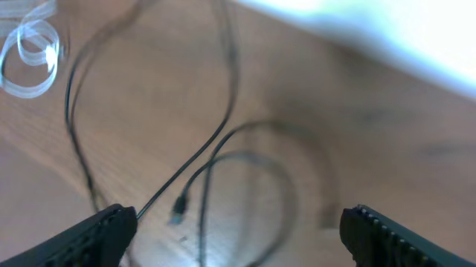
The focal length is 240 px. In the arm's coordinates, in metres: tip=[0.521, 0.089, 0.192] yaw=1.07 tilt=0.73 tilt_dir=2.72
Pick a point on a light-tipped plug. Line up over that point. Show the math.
Light-tipped plug: pixel (179, 208)
Going straight down, the gripper lands at: (250, 207)
Error right in the picture ≈ -0.086 m
Error up in the picture ≈ -0.003 m
Picture right, in the arm's axes = (cos(yaw), sin(yaw)) = (cos(1.07), sin(1.07)) = (0.480, 0.877)
Picture up, in the arm's axes = (-sin(yaw), cos(yaw)) = (-0.877, 0.480)
Move = error right * picture right + error up * picture up = -0.086 * (0.480, 0.877) + (-0.003) * (-0.877, 0.480) = (-0.039, -0.077) m
Target = tip + move = (0.521, 0.089) + (-0.039, -0.077) = (0.482, 0.012) m
Distance to move = sqrt((-0.039)^2 + (-0.077)^2) = 0.086 m
Already lined up (within 0.02 m)? 0.086 >= 0.02, so no
